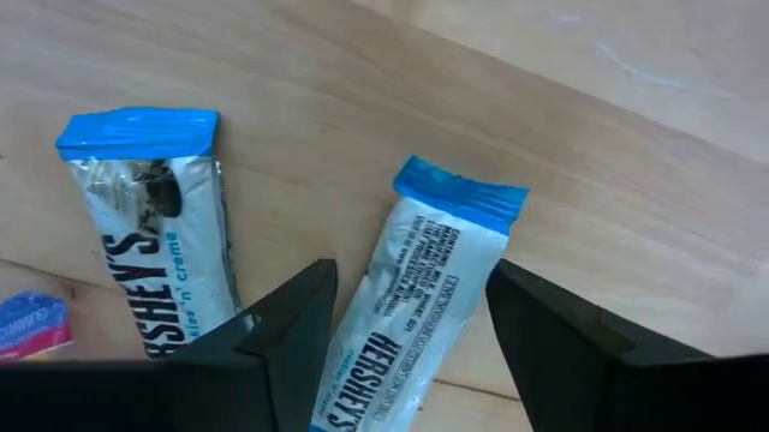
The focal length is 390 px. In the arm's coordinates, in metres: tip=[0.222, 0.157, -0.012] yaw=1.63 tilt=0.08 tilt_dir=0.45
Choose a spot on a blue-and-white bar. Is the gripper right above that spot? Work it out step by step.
Blue-and-white bar: at (403, 313)
Going straight down, the gripper lands at: (421, 281)
Gap right in the image ~ -0.006 m
Gap up in the image ~ -0.004 m
Image right, in the arm's axes = (cos(yaw), sin(yaw)) = (cos(1.63), sin(1.63)) = (-0.059, 0.998)
Image up, in the arm's axes = (-sin(yaw), cos(yaw)) = (-0.998, -0.059)
Move = gap right * image right + gap up * image up = -0.006 * (-0.059, 0.998) + (-0.004) * (-0.998, -0.059) = (0.004, -0.006) m
New position = tip + move = (0.222, 0.157) + (0.004, -0.006) = (0.226, 0.151) m
Length of the move = sqrt(0.004**2 + (-0.006)**2) = 0.007 m
Lined up (within 0.02 m)? 0.007 < 0.02, so yes
